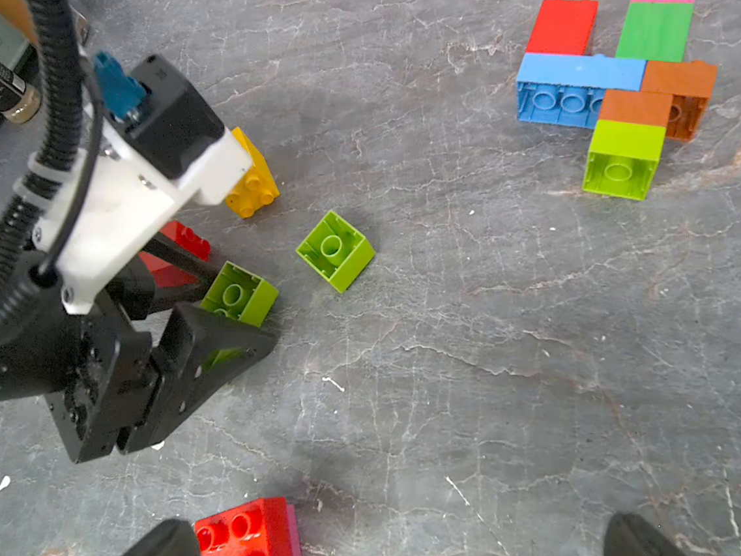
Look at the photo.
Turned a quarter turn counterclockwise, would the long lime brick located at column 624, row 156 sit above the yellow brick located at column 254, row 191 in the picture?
yes
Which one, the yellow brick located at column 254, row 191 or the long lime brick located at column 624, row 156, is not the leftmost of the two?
the long lime brick
